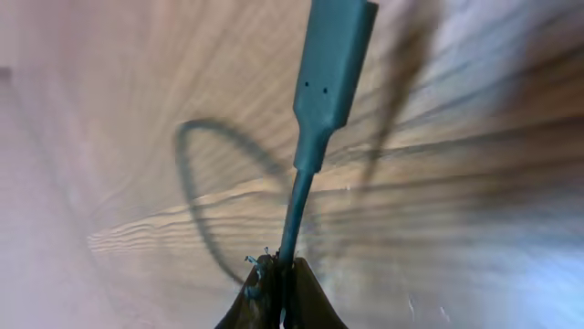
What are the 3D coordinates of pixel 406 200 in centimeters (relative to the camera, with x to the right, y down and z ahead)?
(4.2, 1.4, 10.6)

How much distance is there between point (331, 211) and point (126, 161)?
24.5cm

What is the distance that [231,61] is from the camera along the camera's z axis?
0.145 metres

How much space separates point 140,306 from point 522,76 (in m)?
0.548

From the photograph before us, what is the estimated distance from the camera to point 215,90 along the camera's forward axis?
0.527ft

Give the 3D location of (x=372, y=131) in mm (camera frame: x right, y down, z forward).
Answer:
(30, -11, 106)

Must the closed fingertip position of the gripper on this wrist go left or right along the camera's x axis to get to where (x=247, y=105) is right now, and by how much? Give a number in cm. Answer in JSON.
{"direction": "left", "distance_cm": 2.0}

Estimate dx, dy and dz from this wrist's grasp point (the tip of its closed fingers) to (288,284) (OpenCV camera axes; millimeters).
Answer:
(0, -2, -14)

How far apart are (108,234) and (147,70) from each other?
1.189 feet

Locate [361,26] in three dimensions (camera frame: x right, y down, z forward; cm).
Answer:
(1.6, -3.0, 6.6)

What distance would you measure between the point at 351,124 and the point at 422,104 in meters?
0.027

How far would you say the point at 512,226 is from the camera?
0.086 meters

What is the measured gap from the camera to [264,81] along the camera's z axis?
0.441 ft

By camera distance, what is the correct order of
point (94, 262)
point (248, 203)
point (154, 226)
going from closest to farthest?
point (248, 203) → point (154, 226) → point (94, 262)

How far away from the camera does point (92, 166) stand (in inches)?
15.59

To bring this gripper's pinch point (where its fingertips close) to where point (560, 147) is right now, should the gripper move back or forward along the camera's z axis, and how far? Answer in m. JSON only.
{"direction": "back", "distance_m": 0.021}

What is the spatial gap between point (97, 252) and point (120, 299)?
0.347ft

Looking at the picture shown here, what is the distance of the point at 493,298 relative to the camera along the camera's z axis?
0.316 ft

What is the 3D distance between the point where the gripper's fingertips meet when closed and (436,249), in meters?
0.053

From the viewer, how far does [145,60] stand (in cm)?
20.3

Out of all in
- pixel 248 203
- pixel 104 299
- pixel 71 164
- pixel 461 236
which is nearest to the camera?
pixel 461 236

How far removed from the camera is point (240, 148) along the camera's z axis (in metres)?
0.162

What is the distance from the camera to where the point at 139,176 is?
0.284 metres

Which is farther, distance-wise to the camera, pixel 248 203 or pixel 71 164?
pixel 71 164

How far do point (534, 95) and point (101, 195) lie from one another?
1.544 feet

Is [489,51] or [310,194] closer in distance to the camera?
[489,51]

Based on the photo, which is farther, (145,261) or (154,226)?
(145,261)
